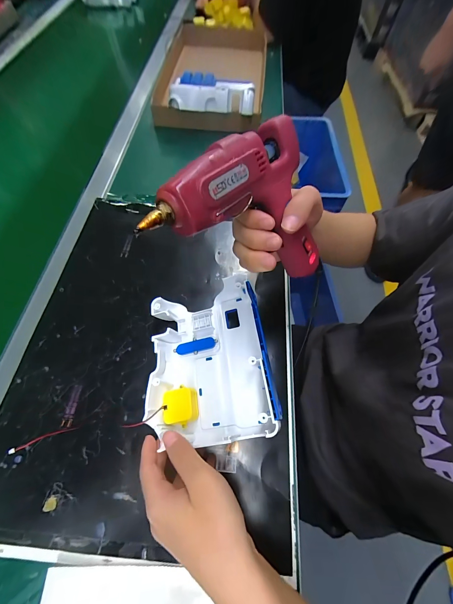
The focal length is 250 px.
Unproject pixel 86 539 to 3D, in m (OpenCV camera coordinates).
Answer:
(-0.138, 0.235, 0.243)

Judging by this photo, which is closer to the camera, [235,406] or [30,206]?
[235,406]

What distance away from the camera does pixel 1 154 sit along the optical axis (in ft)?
2.755

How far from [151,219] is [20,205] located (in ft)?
3.820

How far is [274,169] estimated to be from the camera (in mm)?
201

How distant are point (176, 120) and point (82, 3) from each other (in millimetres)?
1012

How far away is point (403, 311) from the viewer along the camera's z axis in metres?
0.300

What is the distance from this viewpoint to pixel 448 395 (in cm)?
20.3

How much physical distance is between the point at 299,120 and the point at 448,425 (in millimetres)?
1045

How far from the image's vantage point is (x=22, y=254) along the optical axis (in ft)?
3.414

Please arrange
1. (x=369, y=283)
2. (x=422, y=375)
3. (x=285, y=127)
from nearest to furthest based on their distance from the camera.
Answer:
(x=285, y=127) → (x=422, y=375) → (x=369, y=283)

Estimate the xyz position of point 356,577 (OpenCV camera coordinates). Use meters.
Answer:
(0.203, 0.430, 0.383)

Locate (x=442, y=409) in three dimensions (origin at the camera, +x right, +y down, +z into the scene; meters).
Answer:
(0.176, 0.087, 0.201)

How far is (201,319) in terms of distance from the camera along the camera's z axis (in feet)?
1.113

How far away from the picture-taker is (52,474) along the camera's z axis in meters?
0.273

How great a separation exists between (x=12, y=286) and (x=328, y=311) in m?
1.237

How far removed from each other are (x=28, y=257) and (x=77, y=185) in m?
0.393

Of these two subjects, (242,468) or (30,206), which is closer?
(242,468)

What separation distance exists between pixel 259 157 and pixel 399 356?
0.263 metres

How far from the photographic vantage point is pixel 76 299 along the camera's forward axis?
0.370 metres

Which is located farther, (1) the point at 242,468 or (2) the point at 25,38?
(2) the point at 25,38

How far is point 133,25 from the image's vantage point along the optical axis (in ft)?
3.509

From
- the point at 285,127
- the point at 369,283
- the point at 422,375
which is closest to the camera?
the point at 285,127
